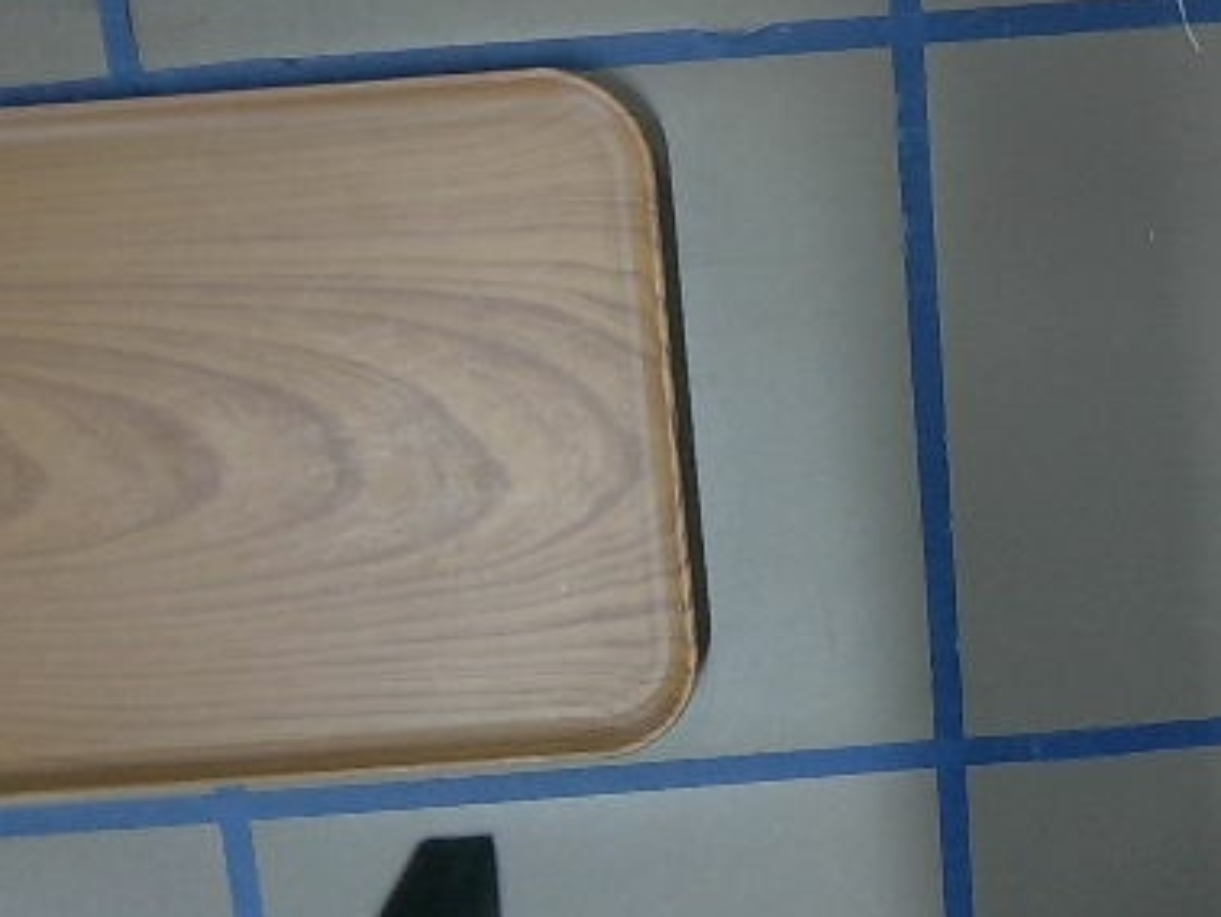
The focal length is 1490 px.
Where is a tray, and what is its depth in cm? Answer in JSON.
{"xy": [234, 440], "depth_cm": 48.2}
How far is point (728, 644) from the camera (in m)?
0.497
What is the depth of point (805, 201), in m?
0.474
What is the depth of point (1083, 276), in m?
0.479
